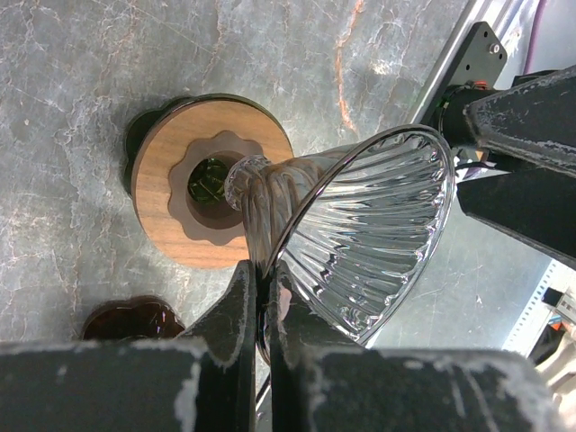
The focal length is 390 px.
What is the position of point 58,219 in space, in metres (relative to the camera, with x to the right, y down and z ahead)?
(-0.163, 0.002, 0.268)

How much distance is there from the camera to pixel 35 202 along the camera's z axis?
25.7 cm

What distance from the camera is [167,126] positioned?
0.648ft

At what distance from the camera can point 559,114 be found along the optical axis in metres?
0.11

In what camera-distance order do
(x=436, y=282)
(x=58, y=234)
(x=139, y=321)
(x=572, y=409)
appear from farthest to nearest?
(x=572, y=409), (x=436, y=282), (x=139, y=321), (x=58, y=234)

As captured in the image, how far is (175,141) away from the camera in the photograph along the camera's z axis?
0.663ft

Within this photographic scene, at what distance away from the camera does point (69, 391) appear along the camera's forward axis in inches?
1.19

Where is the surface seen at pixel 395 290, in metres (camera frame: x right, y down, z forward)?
(0.053, 0.037, 0.194)

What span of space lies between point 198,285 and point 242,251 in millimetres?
120

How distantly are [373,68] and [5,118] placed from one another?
30.4cm

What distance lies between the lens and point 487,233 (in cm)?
56.3

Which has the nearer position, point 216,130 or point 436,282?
point 216,130

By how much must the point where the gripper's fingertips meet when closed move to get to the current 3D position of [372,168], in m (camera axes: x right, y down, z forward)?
(0.044, -0.039, 0.014)

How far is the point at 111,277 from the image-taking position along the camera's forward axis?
0.30m

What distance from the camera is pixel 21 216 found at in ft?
0.84

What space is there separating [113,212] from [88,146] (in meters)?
0.05

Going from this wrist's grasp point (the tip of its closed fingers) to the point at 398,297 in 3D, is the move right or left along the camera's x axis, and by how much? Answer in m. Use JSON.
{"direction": "right", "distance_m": 0.063}

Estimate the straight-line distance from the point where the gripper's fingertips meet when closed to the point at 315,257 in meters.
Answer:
0.04

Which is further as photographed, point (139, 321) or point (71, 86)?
point (139, 321)

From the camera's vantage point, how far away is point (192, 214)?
0.22m

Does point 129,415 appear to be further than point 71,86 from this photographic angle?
No

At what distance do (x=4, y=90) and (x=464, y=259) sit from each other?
548 mm

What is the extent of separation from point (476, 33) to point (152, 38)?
340 millimetres

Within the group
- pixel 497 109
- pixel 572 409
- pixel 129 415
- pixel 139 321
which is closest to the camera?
pixel 129 415

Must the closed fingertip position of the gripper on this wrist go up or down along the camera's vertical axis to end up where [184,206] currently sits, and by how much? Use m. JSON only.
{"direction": "up", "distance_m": 0.024}

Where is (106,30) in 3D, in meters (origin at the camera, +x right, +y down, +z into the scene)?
(-0.120, -0.123, 0.250)

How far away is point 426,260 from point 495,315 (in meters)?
0.55
